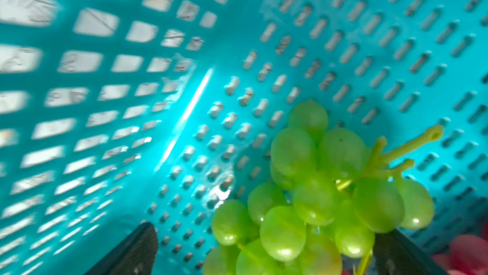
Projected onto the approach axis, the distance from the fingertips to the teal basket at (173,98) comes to 3.4 centimeters.
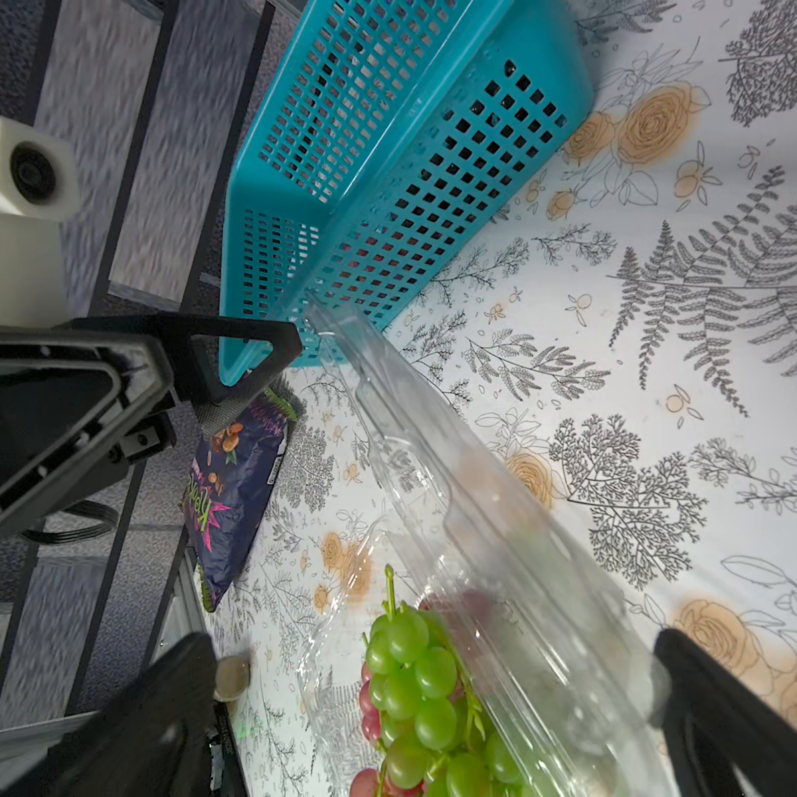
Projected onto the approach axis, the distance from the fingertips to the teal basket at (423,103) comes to 18.6 centimeters.
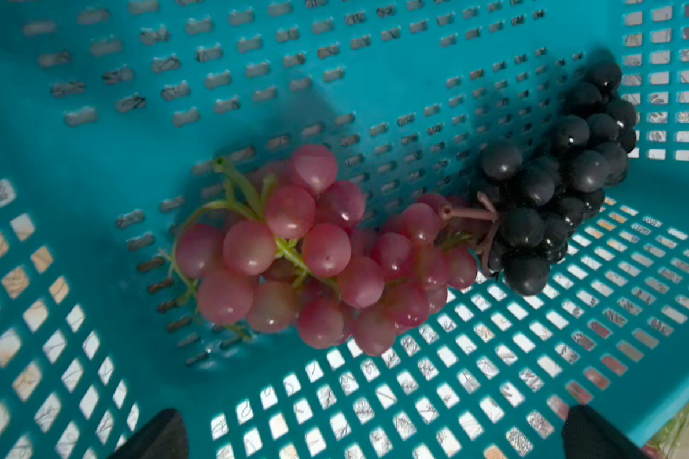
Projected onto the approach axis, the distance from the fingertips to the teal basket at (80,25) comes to 7.5 centimeters.
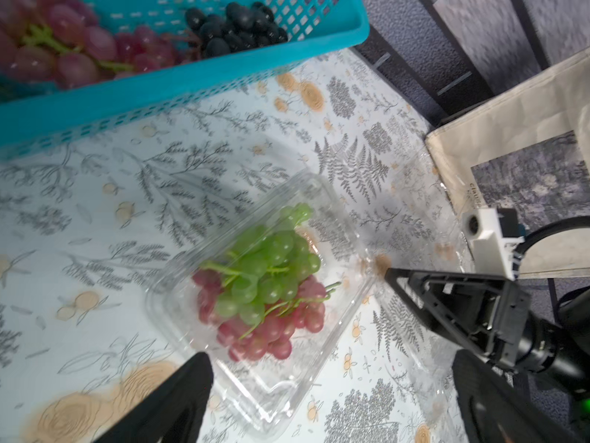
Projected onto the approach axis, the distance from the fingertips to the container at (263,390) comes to 7.9 centimeters.
